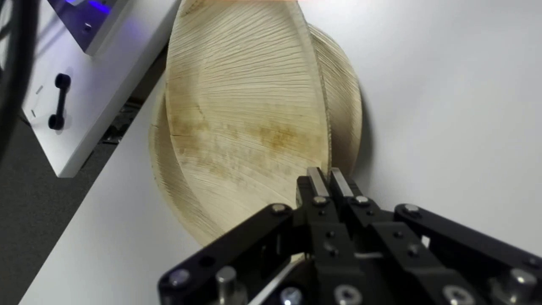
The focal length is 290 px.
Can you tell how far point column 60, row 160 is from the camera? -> It's 43.9 cm away.
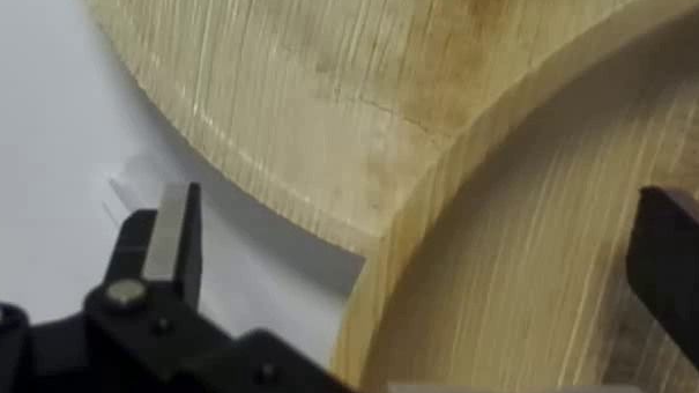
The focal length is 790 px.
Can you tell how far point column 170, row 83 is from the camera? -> It's 18.7 cm away.
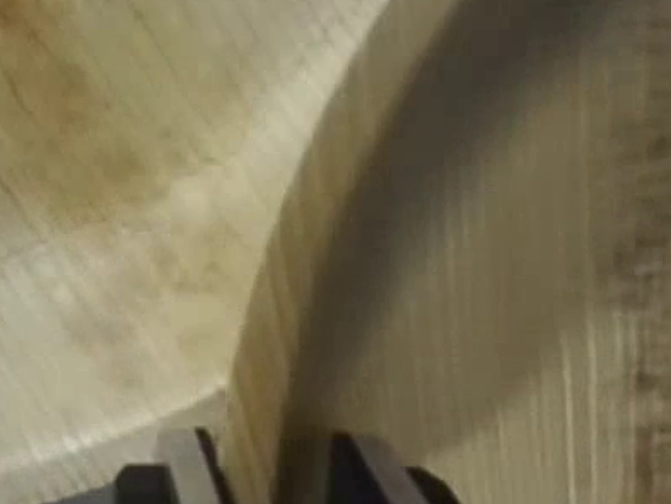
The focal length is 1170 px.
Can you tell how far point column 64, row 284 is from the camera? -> It's 16.8 cm away.
